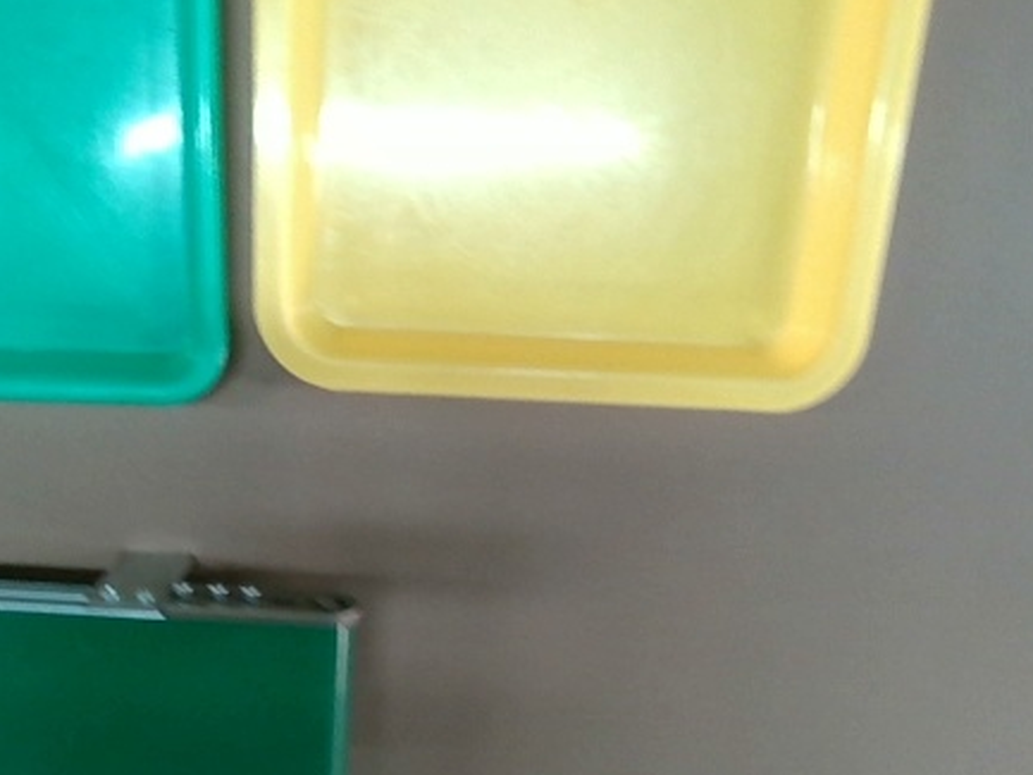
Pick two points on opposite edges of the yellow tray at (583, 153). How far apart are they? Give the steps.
True size ≈ 26.6 cm
Edges: (256, 162), (900, 162)
Apparent size = 900 - 256 = 644 px
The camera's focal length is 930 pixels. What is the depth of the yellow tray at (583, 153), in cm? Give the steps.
Distance = focal length × true size / apparent size = 930 × 26.6 / 644 = 38.4 cm
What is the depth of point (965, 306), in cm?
42.0
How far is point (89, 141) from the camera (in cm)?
40.1
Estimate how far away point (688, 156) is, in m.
0.40
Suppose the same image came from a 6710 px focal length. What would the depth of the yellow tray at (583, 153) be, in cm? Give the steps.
Distance = focal length × true size / apparent size = 6710 × 26.6 / 644 = 277.2 cm
